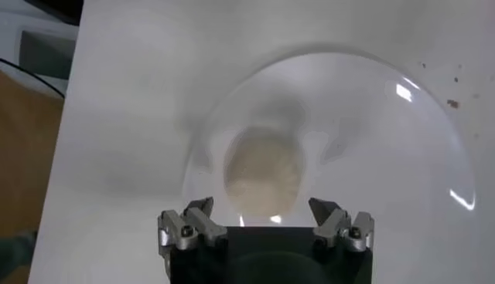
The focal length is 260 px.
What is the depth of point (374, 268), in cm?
28.3
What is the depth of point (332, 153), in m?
0.286
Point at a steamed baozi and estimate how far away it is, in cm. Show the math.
Location: (264, 173)
Opposite edges: (262, 136), (262, 216)
Size in pixels = 216 - 136 = 80 px
Actual size ≈ 8.7 cm
Distance from the camera = focal length × actual size / size in pixels = 260 × 8.7 / 80 = 28.3 cm
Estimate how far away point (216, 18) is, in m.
0.292
